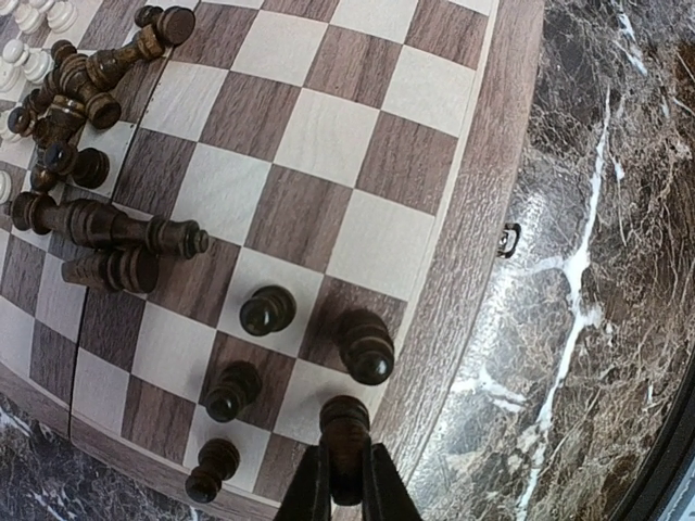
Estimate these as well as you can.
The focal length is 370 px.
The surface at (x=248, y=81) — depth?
~5in.
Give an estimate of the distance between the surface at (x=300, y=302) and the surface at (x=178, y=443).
~3in.
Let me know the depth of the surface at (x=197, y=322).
~5in.
